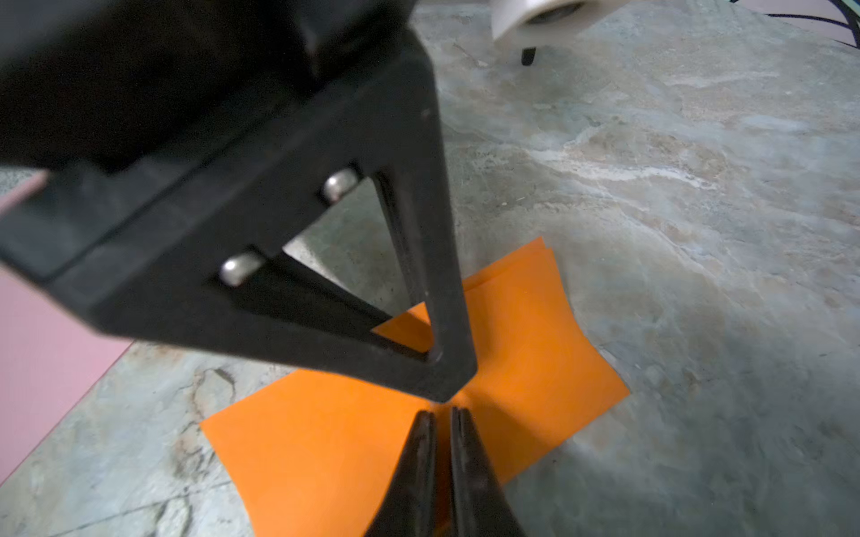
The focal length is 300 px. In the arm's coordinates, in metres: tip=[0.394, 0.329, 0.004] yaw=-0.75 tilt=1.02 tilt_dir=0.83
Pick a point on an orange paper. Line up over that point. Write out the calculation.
Orange paper: pixel (325, 460)
Where the gripper would land: (439, 437)
Error right in the image ≈ -0.033 m
Error up in the image ≈ -0.007 m
Image right, in the arm's axes = (cos(yaw), sin(yaw)) = (cos(-0.75), sin(-0.75)) = (0.732, -0.682)
Image up, in the arm's axes = (-sin(yaw), cos(yaw)) = (0.682, 0.732)
Move = error right × image right + error up × image up = -0.033 × (0.732, -0.682) + (-0.007) × (0.682, 0.732) = (-0.029, 0.017) m
Target = tip + move = (0.394, 0.329) + (-0.029, 0.017) = (0.365, 0.346) m
Length of the move = √((-0.029)² + 0.017²) = 0.034 m
Lined up before the move (within 0.02 m)? 0.034 ≥ 0.02, so no
